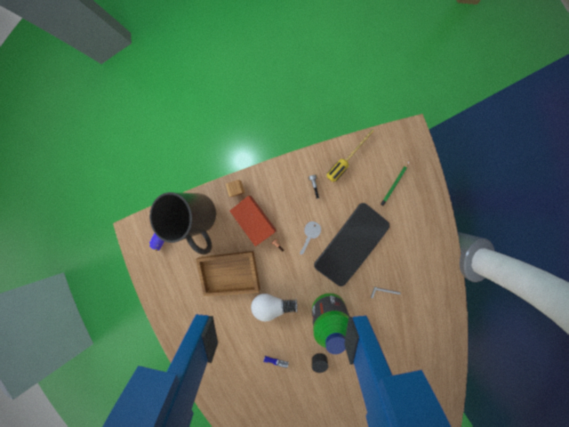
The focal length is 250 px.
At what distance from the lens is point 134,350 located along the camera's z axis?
59.89 inches

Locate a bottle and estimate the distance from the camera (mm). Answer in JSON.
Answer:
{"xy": [330, 322], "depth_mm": 338}

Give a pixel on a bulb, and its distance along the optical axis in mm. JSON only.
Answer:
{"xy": [272, 307], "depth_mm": 401}

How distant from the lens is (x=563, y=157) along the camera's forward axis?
246mm

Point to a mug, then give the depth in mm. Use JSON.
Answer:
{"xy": [177, 218], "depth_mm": 429}

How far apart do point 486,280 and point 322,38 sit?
5.000 feet

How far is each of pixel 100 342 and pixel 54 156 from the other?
5.432 feet

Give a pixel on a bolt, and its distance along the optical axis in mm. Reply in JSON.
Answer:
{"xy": [277, 245], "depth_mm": 428}

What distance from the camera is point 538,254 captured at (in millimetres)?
365

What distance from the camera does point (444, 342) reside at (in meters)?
0.42

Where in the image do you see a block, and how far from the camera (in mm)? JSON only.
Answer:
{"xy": [252, 221], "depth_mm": 410}

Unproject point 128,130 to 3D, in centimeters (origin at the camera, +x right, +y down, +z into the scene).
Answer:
(-105.9, -56.4, 141.3)

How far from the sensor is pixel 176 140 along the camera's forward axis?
139.0 cm

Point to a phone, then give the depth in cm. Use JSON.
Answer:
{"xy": [352, 245], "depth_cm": 41.9}

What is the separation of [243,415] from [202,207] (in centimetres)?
51.4

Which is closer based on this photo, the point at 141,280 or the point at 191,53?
the point at 141,280

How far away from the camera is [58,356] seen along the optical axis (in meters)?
1.15

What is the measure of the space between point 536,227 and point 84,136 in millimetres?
2469

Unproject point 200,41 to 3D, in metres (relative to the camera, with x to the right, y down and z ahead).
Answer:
(-0.562, -1.150, 1.340)

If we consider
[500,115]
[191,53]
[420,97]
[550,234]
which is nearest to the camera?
[550,234]

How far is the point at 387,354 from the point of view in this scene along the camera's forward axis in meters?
0.43

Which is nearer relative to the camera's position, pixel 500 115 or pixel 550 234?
pixel 550 234

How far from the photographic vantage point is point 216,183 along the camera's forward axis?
0.44 m
